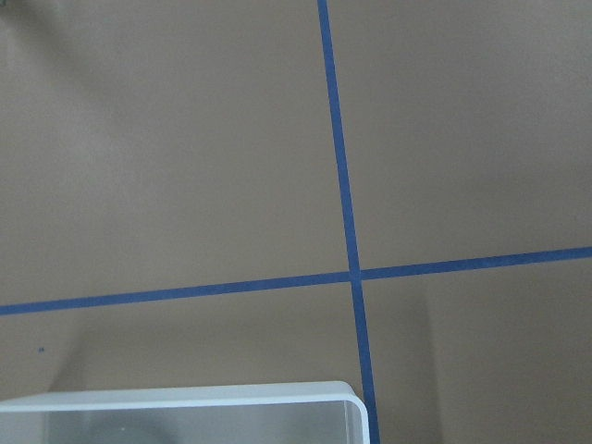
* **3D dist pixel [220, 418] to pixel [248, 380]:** 4.2 cm
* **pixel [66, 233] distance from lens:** 44.6 cm
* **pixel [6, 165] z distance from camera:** 46.8 cm
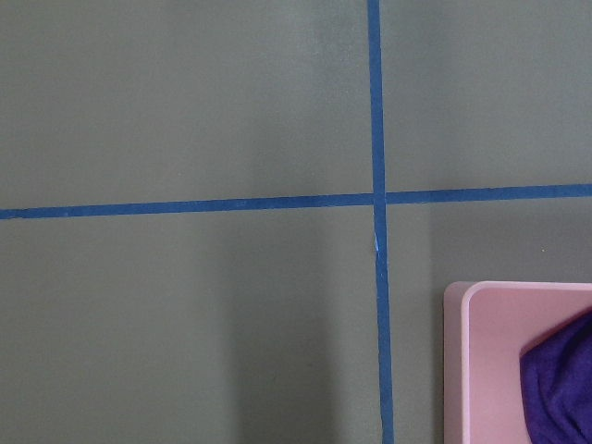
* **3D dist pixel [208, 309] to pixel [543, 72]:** 34.5 cm
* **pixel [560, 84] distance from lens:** 34.6 cm
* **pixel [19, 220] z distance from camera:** 41.1 cm
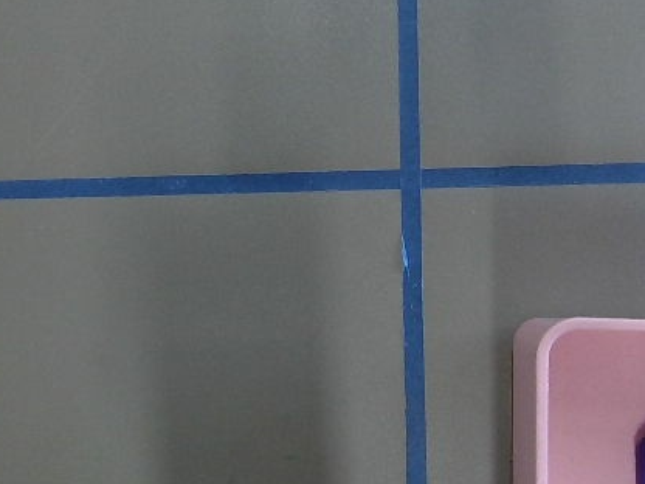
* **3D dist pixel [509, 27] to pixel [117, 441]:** 29.3 cm
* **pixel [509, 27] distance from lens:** 35.9 cm
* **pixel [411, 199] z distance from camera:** 36.3 cm
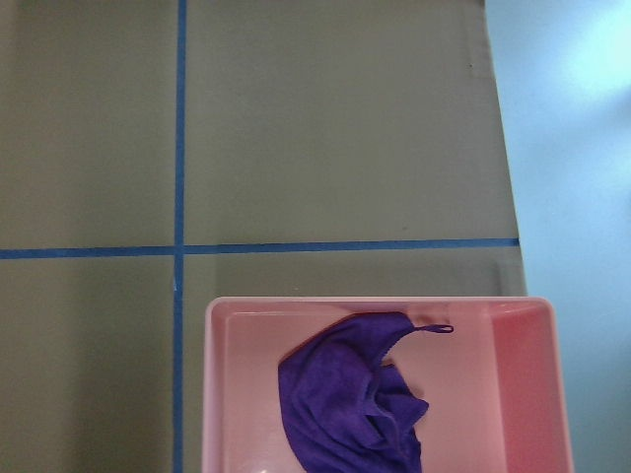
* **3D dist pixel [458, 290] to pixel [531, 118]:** 107.0 cm
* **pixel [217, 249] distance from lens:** 50.8 cm
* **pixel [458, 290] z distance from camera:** 53.2 cm
